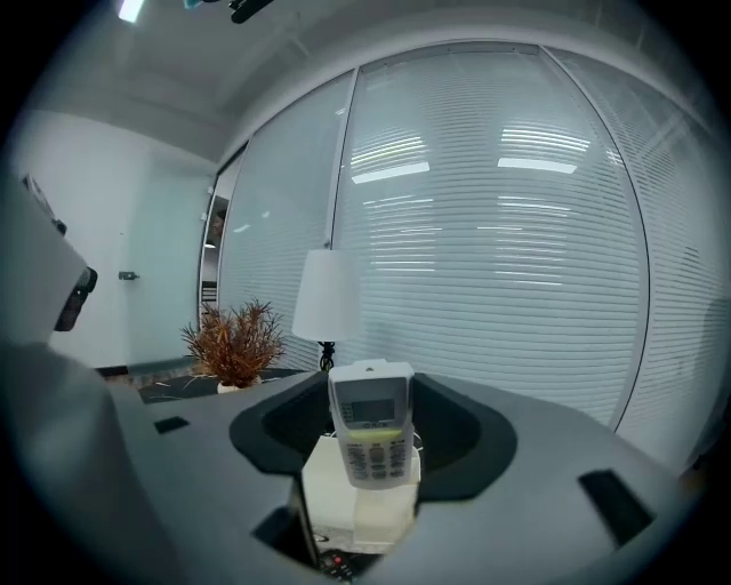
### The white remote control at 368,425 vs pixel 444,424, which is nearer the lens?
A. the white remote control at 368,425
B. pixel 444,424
B

